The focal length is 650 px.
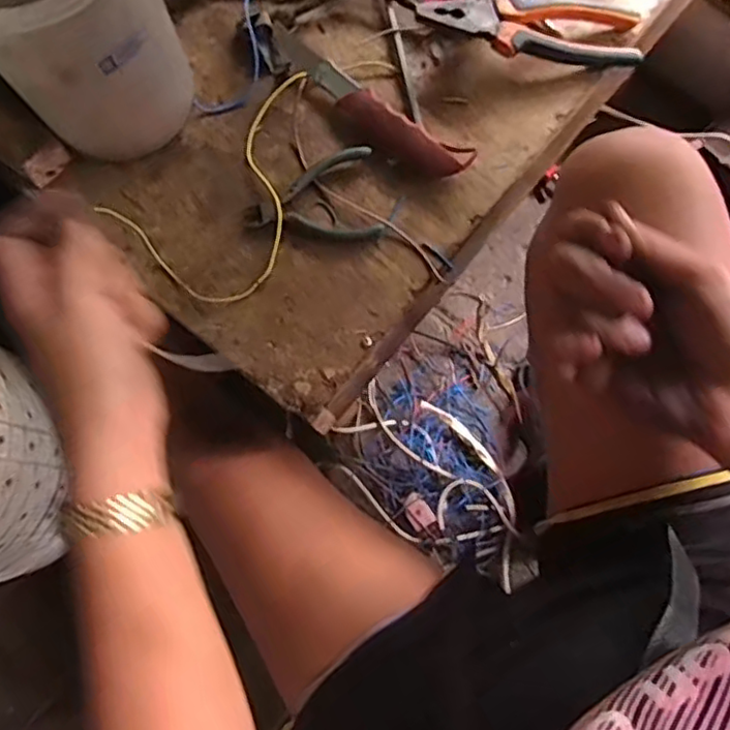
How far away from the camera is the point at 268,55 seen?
557 millimetres

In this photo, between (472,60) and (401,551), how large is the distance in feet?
1.427

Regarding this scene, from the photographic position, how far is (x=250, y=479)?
590 millimetres

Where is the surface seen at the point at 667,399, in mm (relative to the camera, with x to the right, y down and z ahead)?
(138, 16, 295)

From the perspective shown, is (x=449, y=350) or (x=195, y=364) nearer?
(x=195, y=364)

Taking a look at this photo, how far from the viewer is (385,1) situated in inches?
22.25

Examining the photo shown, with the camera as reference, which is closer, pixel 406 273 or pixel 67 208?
pixel 67 208

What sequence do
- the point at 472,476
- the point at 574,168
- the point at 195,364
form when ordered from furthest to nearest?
the point at 472,476
the point at 574,168
the point at 195,364

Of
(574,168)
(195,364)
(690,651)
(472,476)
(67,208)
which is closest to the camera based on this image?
(690,651)

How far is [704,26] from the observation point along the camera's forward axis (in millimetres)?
753

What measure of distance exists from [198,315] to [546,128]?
0.327m

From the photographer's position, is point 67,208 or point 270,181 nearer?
point 67,208

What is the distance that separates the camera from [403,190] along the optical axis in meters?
0.532

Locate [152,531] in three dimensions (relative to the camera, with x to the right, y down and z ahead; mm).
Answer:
(-103, 81, 314)

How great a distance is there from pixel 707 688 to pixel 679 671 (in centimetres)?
1.3

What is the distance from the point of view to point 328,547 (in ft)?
1.891

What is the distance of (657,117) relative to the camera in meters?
0.856

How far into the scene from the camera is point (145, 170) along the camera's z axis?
546 millimetres

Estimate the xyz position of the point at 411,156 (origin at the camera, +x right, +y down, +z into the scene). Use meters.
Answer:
(0.038, -0.171, 0.530)

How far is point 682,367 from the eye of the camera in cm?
28.9

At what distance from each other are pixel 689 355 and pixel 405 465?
0.531 metres

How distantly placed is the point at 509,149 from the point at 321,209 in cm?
16.5

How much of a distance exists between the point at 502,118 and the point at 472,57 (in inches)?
2.30
